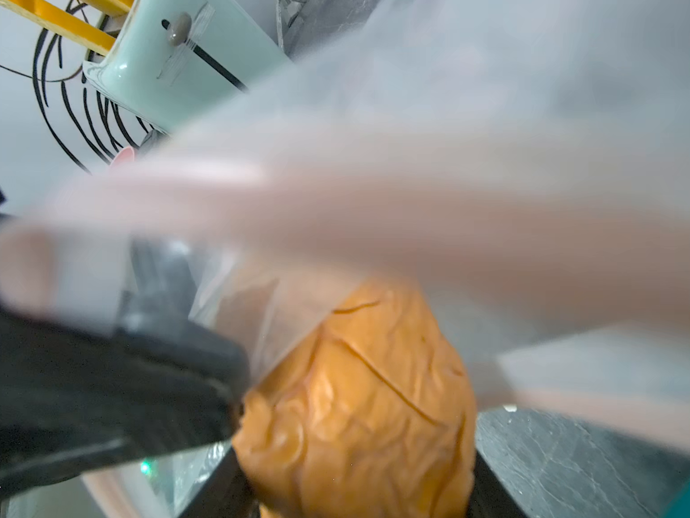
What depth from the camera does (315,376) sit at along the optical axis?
0.061 meters

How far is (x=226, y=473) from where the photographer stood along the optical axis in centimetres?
6.4

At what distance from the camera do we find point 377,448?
0.185 feet

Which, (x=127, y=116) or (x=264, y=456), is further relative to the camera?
(x=127, y=116)

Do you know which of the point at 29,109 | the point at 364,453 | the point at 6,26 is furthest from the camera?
the point at 29,109

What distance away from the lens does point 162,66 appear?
0.789 ft

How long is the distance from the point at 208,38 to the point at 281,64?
78 millimetres

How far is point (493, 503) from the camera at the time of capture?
5.8cm

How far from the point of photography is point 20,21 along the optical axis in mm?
339

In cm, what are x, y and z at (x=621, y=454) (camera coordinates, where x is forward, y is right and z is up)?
(14.8, 13.9, -9.1)

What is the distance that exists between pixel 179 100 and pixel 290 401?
0.286 m

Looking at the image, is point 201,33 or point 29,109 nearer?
point 201,33

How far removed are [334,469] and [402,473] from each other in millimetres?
13

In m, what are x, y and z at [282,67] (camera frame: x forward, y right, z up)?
(0.306, -0.064, 0.182)

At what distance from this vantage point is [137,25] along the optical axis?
0.753 feet

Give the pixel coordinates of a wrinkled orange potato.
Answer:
(349, 362)

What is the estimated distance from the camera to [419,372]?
63 mm

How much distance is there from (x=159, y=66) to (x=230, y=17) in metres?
0.074
